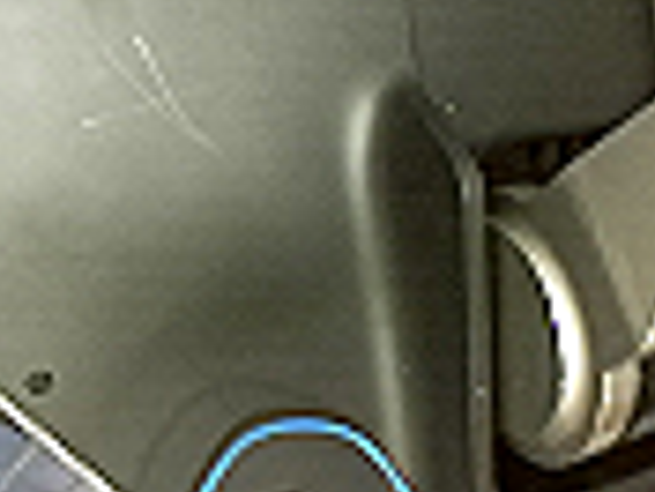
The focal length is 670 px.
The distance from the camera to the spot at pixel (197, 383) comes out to 28.2 cm.
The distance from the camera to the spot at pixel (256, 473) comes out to 29.4 cm.
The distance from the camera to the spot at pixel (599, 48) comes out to 37.5 cm.
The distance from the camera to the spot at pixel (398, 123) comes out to 29.1 cm.
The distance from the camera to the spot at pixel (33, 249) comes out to 26.0 cm.
